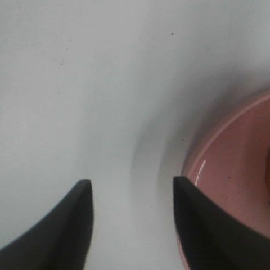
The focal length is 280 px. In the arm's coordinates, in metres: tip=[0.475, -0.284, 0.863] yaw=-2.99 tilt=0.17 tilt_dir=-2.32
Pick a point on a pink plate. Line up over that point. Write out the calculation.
Pink plate: at (219, 132)
Going straight down, the gripper lands at: (108, 128)
Offset right in the picture ~ 0.086 m
Offset up in the picture ~ -0.002 m
Picture right, in the arm's axes = (cos(yaw), sin(yaw)) = (cos(-2.99), sin(-2.99)) = (-0.989, -0.151)
Picture up, in the arm's axes = (-sin(yaw), cos(yaw)) = (0.151, -0.989)
Move = offset right * picture right + offset up * picture up = 0.086 * (-0.989, -0.151) + (-0.002) * (0.151, -0.989) = (-0.085, -0.011) m
New position = tip + move = (0.475, -0.284) + (-0.085, -0.011) = (0.390, -0.295) m
Distance to move = sqrt((-0.085)**2 + (-0.011)**2) = 0.086 m
Lined up before moving (within 0.02 m)? 0.086 >= 0.02, so no
